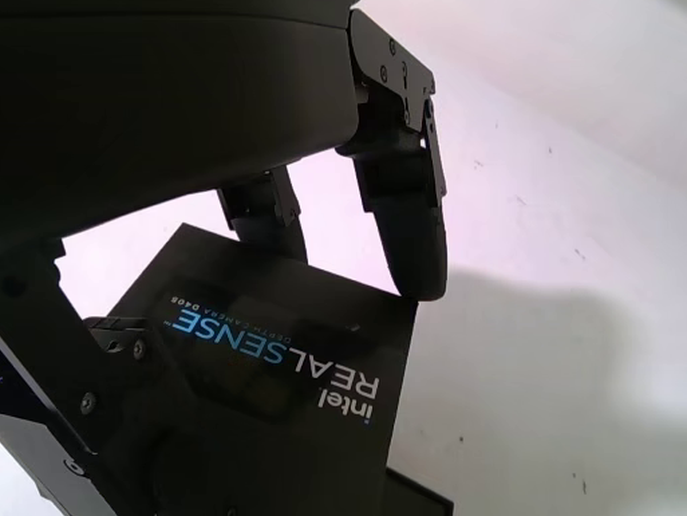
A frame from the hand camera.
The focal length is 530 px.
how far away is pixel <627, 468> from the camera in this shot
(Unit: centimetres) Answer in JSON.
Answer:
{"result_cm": 32.2}
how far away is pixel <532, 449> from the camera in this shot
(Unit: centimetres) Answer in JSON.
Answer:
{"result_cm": 30.3}
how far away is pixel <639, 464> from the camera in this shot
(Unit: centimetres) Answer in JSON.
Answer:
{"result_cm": 32.7}
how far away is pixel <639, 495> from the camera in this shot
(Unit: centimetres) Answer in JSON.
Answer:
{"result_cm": 31.4}
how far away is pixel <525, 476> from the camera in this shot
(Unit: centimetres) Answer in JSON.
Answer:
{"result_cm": 29.1}
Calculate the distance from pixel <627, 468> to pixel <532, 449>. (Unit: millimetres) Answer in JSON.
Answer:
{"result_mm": 67}
